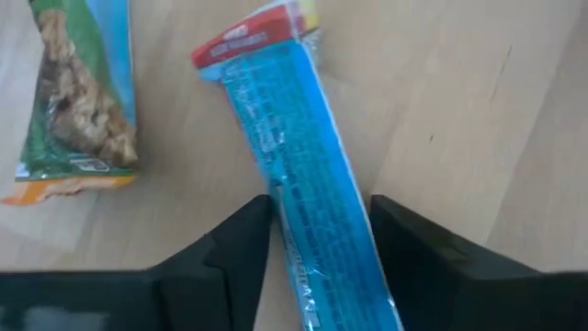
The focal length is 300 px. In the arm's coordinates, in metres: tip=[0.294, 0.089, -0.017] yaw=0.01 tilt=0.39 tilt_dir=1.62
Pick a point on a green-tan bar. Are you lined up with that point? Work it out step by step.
Green-tan bar: at (78, 110)
Where the gripper would land: (322, 216)
Error right in the picture ~ -0.073 m
Error up in the picture ~ 0.034 m
Picture right, in the arm's axes = (cos(yaw), sin(yaw)) = (cos(0.01), sin(0.01)) = (1.000, 0.010)
Picture up, in the arm's axes = (-sin(yaw), cos(yaw)) = (-0.010, 1.000)
Move = error right * picture right + error up * picture up = -0.073 * (1.000, 0.010) + 0.034 * (-0.010, 1.000) = (-0.073, 0.033) m
Target = tip + move = (0.294, 0.089) + (-0.073, 0.033) = (0.221, 0.122) m
Length of the move = sqrt((-0.073)**2 + 0.033**2) = 0.080 m
Lined up (within 0.02 m)? 0.080 >= 0.02, so no
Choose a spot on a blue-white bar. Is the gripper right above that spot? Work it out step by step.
Blue-white bar: at (294, 139)
Where the gripper would land: (322, 216)
Error right in the picture ~ -0.010 m
Error up in the picture ~ 0.025 m
Picture right, in the arm's axes = (cos(yaw), sin(yaw)) = (cos(0.01), sin(0.01)) = (1.000, 0.010)
Picture up, in the arm's axes = (-sin(yaw), cos(yaw)) = (-0.010, 1.000)
Move = error right * picture right + error up * picture up = -0.010 * (1.000, 0.010) + 0.025 * (-0.010, 1.000) = (-0.010, 0.025) m
Target = tip + move = (0.294, 0.089) + (-0.010, 0.025) = (0.284, 0.114) m
Length of the move = sqrt((-0.010)**2 + 0.025**2) = 0.027 m
Lined up (within 0.02 m)? 0.027 >= 0.02, so no
